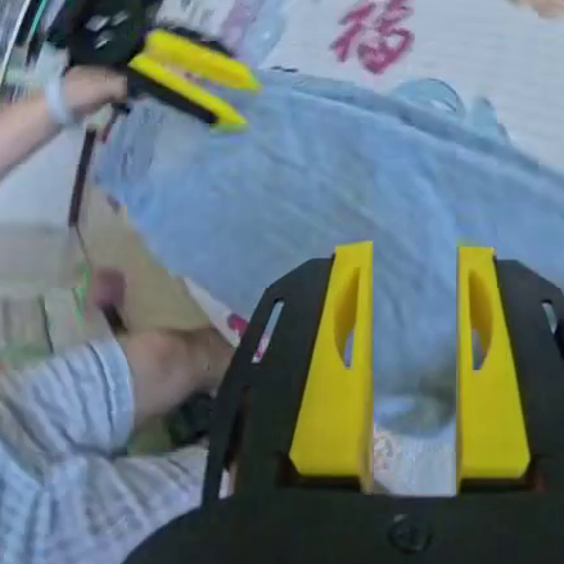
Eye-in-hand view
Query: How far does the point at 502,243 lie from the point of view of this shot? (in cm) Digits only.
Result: 23.1
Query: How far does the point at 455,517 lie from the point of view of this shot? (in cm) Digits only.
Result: 4.4
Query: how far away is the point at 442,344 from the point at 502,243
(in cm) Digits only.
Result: 9.6
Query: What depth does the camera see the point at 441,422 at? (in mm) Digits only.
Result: 264
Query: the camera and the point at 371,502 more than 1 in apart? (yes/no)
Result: yes
